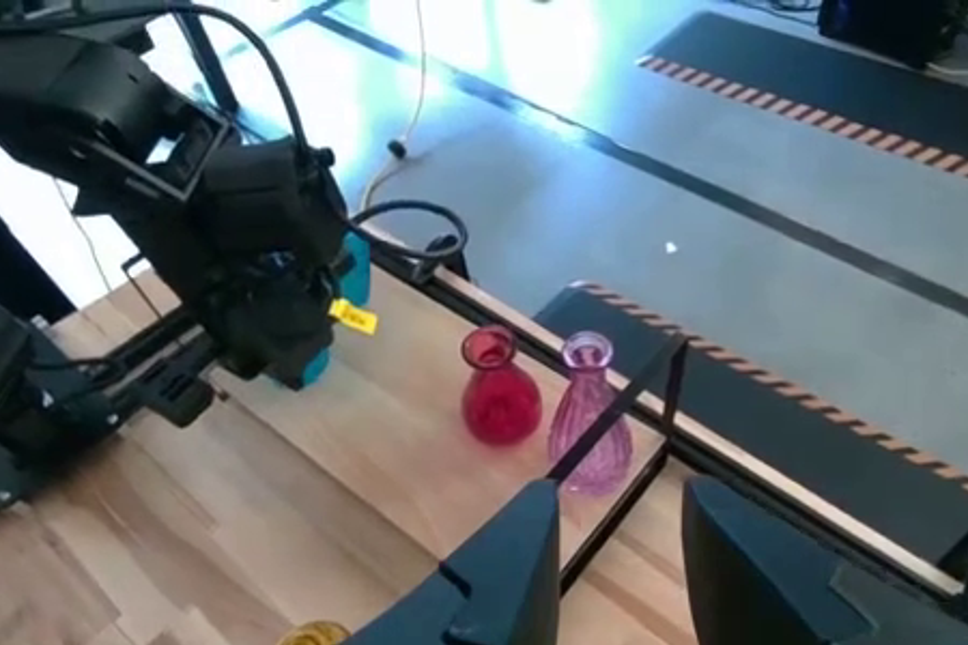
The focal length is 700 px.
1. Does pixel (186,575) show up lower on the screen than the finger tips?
Yes.
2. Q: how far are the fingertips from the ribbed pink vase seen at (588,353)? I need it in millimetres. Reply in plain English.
Around 365 millimetres to the ribbed pink vase seen at (588,353).
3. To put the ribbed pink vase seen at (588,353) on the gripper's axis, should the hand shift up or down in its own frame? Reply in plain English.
In the tool frame, pointing straight at the ribbed pink vase seen at (588,353) requires the gripper to move down.
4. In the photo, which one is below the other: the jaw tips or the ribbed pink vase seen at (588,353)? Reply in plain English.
In the photo, the jaw tips are below the ribbed pink vase seen at (588,353).
